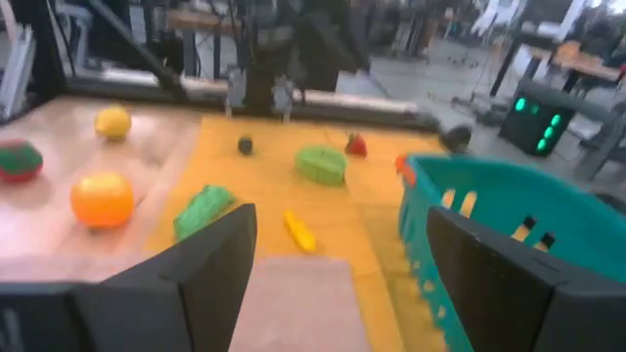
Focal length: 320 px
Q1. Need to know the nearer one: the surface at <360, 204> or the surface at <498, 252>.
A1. The surface at <498, 252>

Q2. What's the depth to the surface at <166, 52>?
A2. Approx. 1.763 m

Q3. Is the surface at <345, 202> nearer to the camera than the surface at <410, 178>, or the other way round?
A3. The surface at <410, 178>

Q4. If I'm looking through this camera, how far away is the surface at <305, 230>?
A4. Approx. 0.332 m

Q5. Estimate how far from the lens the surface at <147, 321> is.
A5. Approx. 0.049 m

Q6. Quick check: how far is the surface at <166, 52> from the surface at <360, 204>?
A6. Approx. 1.768 m

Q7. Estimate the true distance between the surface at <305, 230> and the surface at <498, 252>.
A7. Approx. 0.266 m

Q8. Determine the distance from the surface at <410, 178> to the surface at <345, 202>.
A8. Approx. 0.118 m

